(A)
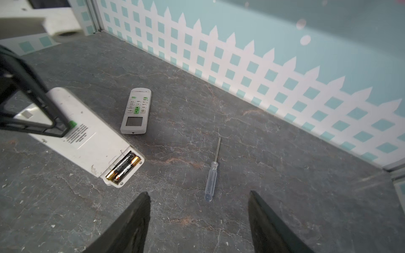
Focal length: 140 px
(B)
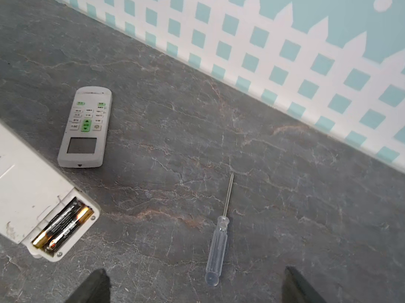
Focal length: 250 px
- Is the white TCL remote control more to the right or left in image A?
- left
